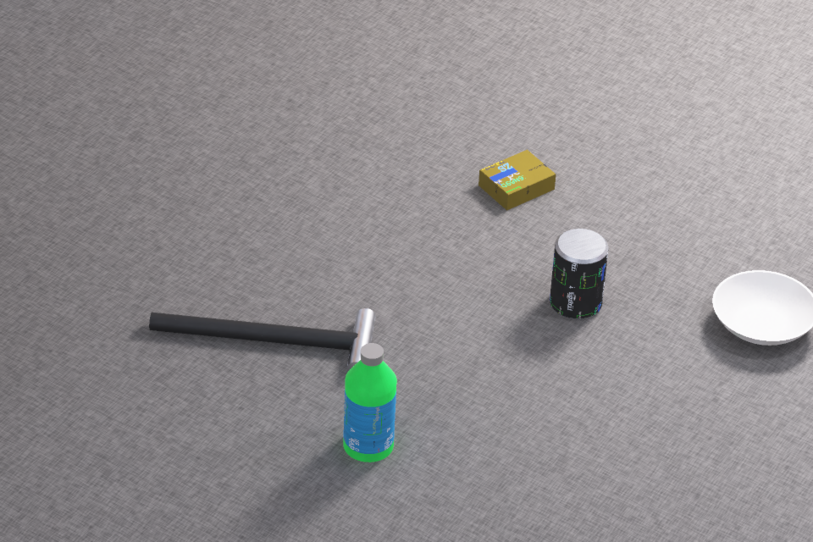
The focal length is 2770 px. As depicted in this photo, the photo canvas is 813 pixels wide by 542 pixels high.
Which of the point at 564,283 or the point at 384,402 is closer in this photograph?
the point at 384,402

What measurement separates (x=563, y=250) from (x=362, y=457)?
1.392ft

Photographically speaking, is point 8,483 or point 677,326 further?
point 677,326

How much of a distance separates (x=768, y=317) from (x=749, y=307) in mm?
31

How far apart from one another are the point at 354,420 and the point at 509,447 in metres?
0.220

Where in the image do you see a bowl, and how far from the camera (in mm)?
(764,306), 3895 mm

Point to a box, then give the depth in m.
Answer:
(517, 179), 4.046 m

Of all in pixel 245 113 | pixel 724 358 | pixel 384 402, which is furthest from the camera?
pixel 245 113

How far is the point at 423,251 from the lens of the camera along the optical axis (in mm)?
3964

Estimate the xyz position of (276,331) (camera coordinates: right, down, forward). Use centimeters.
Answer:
(-17.8, 8.3, 379.0)

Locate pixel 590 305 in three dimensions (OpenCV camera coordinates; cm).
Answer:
(25.6, 4.8, 384.9)

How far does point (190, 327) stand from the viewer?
379.6 centimetres

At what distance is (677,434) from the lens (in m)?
3.700

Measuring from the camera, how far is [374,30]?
4.366 m

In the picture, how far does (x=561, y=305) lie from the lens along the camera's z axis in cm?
385.5

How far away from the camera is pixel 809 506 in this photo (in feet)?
11.832

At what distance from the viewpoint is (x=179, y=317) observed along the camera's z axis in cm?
380.1

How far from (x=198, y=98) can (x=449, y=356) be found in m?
0.678

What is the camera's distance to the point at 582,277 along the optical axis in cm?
381.0
